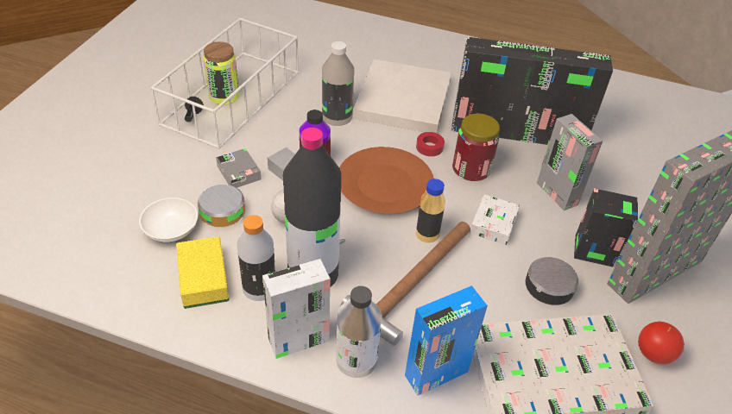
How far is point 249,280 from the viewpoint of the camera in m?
1.110

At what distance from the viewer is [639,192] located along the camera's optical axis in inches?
54.28

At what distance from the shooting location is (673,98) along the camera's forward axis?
1.614 metres

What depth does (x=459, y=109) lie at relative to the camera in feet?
4.737

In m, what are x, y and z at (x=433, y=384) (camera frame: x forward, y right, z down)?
(1.036, 0.102, 0.268)

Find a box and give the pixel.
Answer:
(678, 219)

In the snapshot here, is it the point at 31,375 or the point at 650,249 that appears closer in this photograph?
the point at 650,249

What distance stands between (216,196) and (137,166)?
212 mm

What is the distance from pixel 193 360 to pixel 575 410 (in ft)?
1.902

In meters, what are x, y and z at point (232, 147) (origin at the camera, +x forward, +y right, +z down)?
(1.416, -0.276, -0.124)

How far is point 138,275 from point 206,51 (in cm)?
51.9

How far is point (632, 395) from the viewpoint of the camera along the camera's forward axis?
40.45 inches

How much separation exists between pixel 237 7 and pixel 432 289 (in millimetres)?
1024

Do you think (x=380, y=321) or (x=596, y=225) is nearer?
(x=380, y=321)

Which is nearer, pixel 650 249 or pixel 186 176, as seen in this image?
pixel 650 249

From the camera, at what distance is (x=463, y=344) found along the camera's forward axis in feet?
3.257

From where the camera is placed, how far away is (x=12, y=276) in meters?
1.156

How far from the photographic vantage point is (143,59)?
162.2 cm
